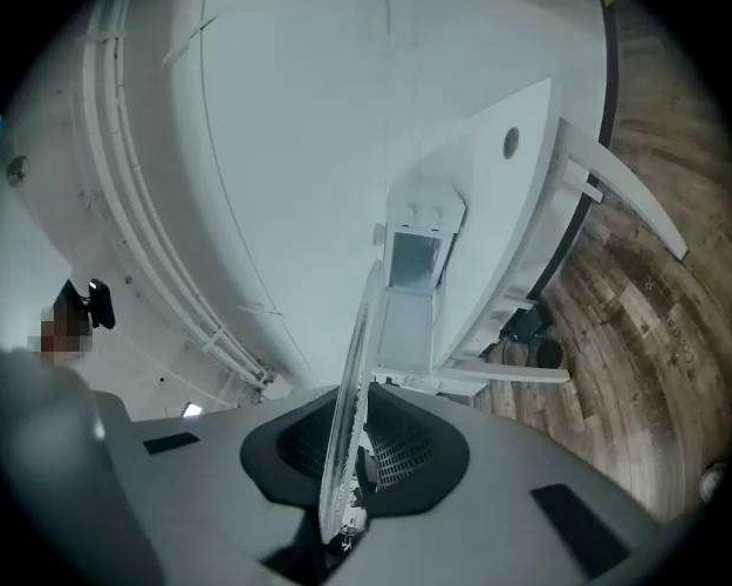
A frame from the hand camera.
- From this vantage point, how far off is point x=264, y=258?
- 1.32 metres
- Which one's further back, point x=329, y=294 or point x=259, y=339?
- point x=259, y=339
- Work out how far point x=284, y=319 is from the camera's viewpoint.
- 1.86 metres
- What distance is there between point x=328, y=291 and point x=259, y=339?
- 1.81 metres
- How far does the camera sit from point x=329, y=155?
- 0.73 metres
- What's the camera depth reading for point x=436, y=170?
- 0.67 metres
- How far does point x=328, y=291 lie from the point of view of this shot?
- 1.42 metres
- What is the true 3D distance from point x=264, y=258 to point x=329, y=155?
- 0.96 metres
